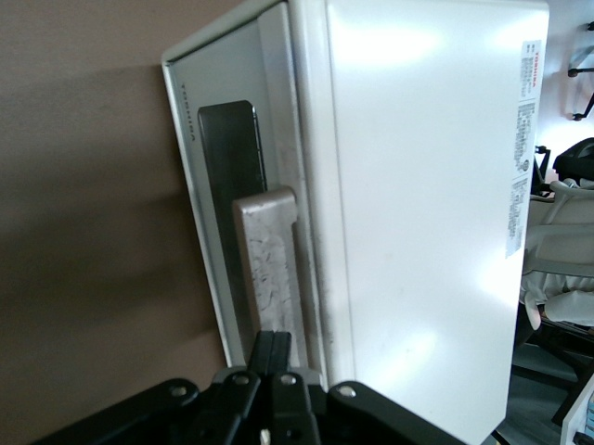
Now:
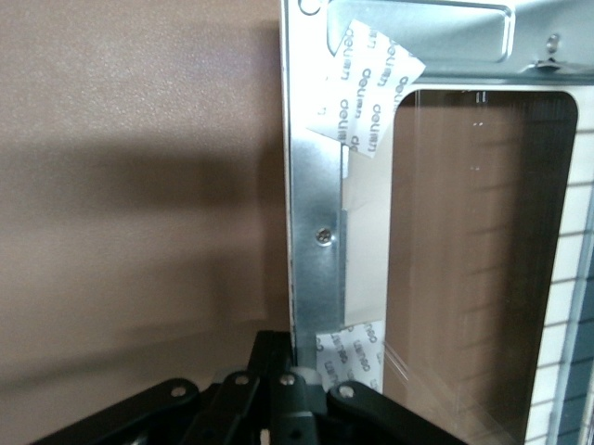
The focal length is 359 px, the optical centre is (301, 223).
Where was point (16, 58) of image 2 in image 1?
out of view
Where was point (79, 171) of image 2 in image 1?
out of view
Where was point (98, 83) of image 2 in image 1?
out of view
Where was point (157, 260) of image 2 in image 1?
out of view
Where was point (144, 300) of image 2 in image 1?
out of view
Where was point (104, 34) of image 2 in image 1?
out of view
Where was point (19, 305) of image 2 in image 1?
out of view
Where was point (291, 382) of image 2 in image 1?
on the gripper
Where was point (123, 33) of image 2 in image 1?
out of view
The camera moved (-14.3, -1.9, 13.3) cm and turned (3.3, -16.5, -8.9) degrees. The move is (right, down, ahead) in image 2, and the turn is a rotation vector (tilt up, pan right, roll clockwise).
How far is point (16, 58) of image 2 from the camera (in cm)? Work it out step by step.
Match in image 1: out of view, so can't triangulate
Estimated depth ≈ 12.1 cm
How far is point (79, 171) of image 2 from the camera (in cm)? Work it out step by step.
Match in image 1: out of view, so can't triangulate
Estimated depth ≈ 13.4 cm
